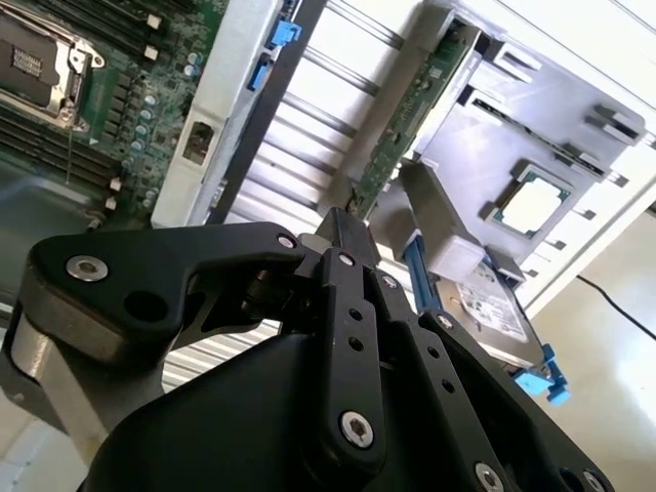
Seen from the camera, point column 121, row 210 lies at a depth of 367 mm.
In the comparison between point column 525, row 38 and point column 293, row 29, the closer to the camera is point column 293, row 29.
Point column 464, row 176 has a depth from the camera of 366 mm.
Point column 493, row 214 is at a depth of 372 mm.
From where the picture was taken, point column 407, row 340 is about 94 mm away.
